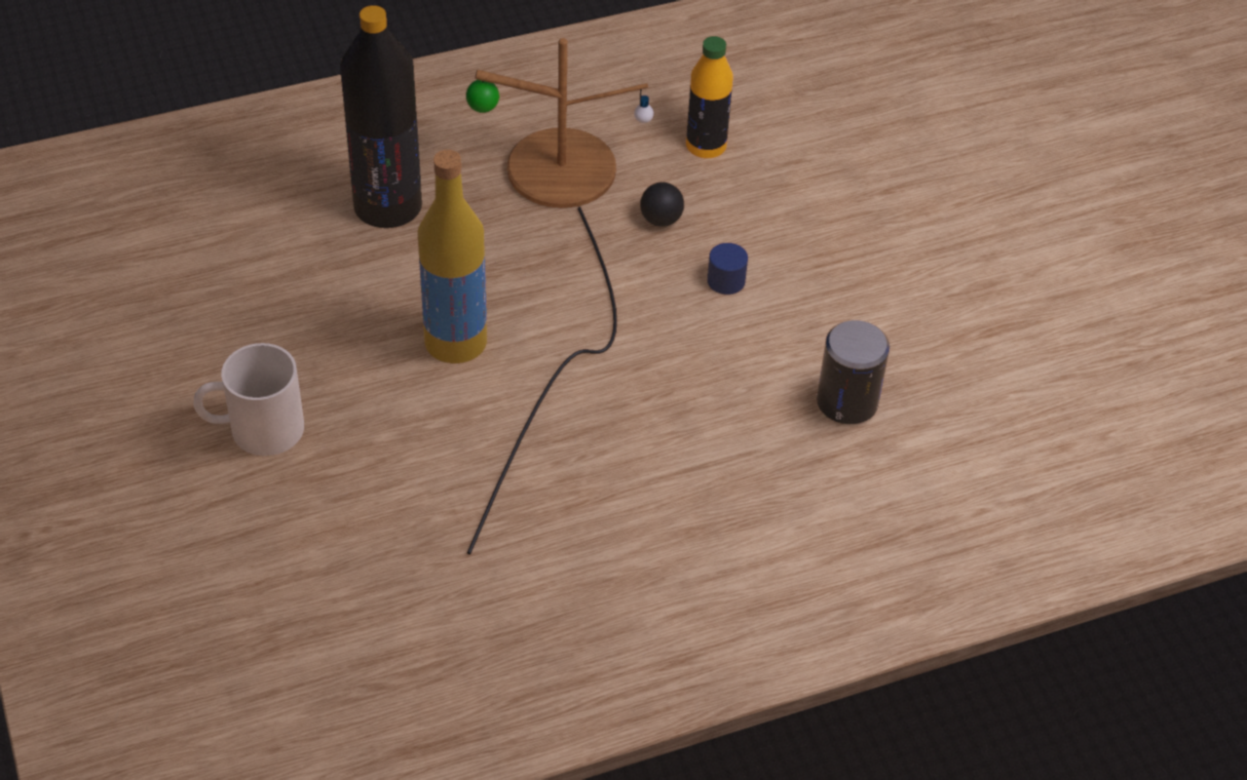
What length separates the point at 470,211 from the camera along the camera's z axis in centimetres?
234.8

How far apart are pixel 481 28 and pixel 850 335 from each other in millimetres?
1941

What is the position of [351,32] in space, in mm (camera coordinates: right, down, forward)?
(-539, -707, 4117)

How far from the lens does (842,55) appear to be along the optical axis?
2873mm

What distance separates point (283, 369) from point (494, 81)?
1.538 ft

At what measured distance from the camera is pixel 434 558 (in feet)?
7.575

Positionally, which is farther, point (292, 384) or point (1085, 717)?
point (1085, 717)

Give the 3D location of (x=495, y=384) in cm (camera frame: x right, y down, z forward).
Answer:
(-15.2, -0.6, 247.3)

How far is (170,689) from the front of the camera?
7.186ft

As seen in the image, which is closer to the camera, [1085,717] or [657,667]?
[657,667]

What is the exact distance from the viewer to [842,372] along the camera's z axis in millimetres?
2380

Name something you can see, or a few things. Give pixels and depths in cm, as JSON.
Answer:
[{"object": "mug", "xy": [252, 414], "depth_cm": 233.7}]

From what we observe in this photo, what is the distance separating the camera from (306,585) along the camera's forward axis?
2.280 meters

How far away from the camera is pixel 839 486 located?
2.391 metres

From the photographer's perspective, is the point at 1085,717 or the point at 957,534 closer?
the point at 957,534

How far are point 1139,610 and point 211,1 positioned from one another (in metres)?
2.175

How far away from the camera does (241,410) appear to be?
92.06 inches

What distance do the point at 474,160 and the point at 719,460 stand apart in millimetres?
578
